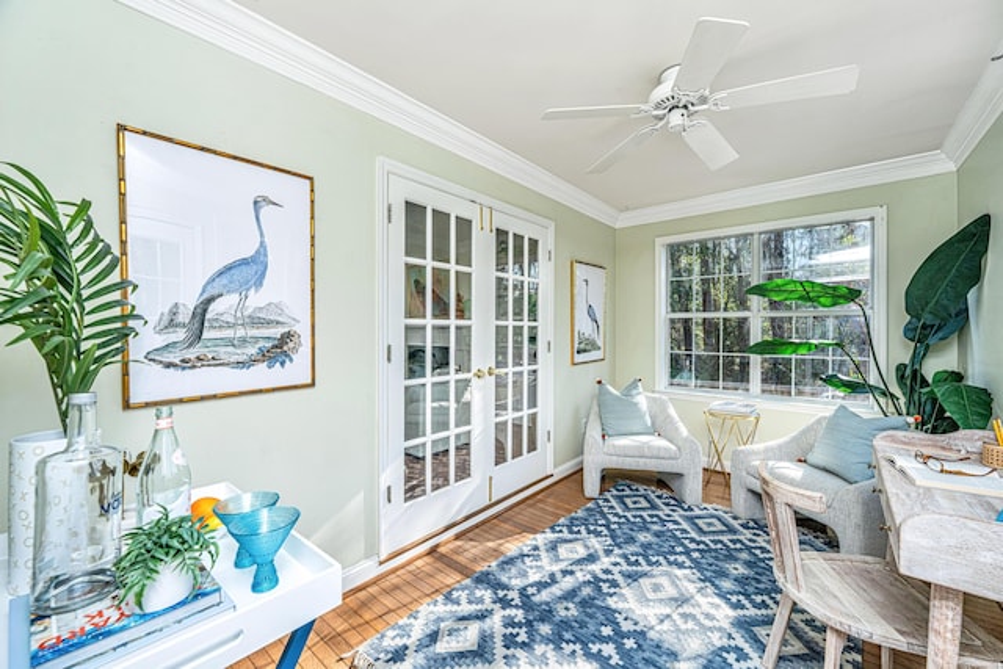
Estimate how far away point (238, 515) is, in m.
1.123
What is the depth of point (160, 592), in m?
0.852
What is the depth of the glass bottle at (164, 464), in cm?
105.3
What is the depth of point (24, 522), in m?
0.934
